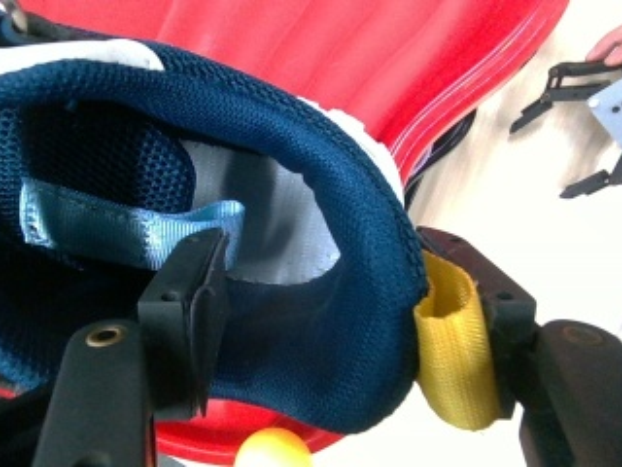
### How far is the surface at (302, 67) from where the picture was taken (centimetres)? A rough figure will do. Format: JSON
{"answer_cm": 18}

### How far is the surface at (238, 121) from where the picture was taken (centimetres)? A rough figure will do. Format: JSON
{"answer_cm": 8}

### How far is the surface at (586, 76) from where the picture was taken (centimetres)? A rough figure will do. Format: JSON
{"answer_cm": 42}

### How far is the surface at (354, 244) from where the picture was taken (centimetres)? A rough figure will do. Format: JSON
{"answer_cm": 8}

